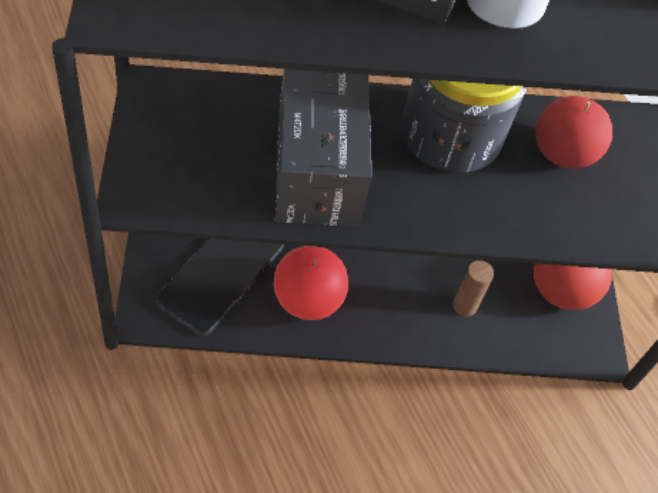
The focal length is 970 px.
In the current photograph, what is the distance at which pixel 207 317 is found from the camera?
0.96 m

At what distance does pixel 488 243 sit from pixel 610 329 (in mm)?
277

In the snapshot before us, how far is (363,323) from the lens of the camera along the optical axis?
986mm

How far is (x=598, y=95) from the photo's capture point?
1194 millimetres

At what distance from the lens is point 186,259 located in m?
1.00

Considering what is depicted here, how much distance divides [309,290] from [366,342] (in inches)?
3.52

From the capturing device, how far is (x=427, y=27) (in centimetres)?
63.3

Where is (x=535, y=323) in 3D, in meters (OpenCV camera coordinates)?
(0.208, 0.077, 1.009)

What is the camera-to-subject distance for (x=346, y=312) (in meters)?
0.99

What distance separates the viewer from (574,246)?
0.81 metres

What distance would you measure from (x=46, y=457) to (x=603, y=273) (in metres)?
0.56

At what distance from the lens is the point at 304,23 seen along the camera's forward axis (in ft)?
2.05

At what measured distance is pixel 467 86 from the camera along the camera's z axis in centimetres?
75.3

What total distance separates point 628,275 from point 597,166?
0.24 m

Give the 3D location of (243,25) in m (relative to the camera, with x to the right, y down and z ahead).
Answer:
(-0.055, -0.143, 0.617)

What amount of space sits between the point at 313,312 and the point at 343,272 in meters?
0.05

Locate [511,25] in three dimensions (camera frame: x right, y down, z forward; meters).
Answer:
(0.118, -0.143, 0.632)
